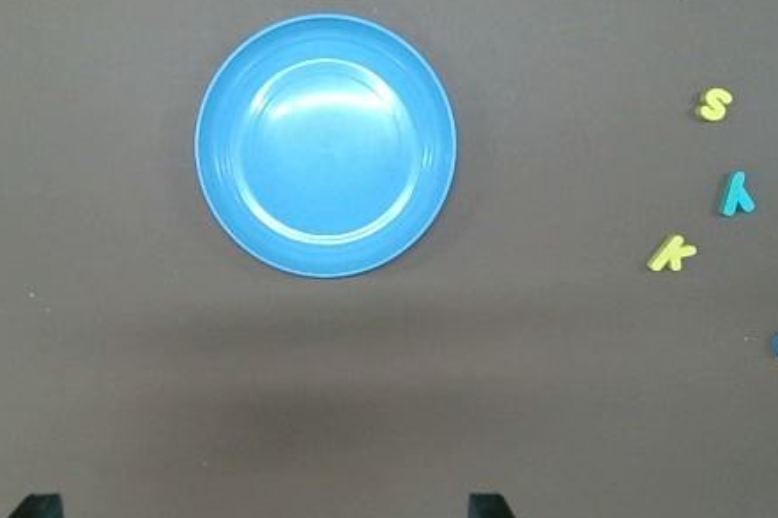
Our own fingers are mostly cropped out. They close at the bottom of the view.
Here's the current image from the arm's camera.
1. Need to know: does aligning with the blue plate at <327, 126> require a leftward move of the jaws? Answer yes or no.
no
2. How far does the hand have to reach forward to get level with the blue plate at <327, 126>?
38.0 centimeters
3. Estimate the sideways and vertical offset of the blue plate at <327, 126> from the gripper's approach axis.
2.2 centimeters to the right, 12.5 centimeters up
